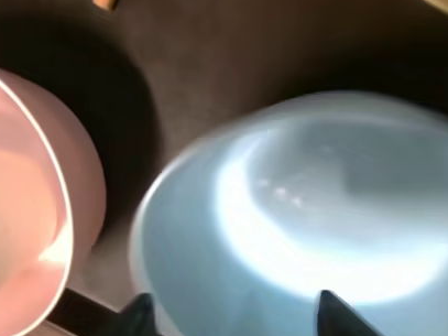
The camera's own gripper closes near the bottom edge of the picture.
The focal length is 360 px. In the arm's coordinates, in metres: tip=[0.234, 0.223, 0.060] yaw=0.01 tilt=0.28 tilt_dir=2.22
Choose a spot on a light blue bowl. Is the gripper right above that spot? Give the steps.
Light blue bowl: at (350, 196)
Spot straight below the gripper: (253, 244)
Error right in the image ≈ 0.038 m
Error up in the image ≈ 0.024 m
Image right, in the arm's axes = (cos(yaw), sin(yaw)) = (cos(0.01), sin(0.01)) = (1.000, 0.010)
Image up, in the arm's axes = (-sin(yaw), cos(yaw)) = (-0.010, 1.000)
Move = error right · image right + error up · image up = 0.038 · (1.000, 0.010) + 0.024 · (-0.010, 1.000) = (0.038, 0.024) m
Target = tip + move = (0.234, 0.223) + (0.038, 0.024) = (0.272, 0.247) m
Length of the move = √(0.038² + 0.024²) = 0.045 m
Lined up (within 0.02 m)? 0.045 ≥ 0.02, so no
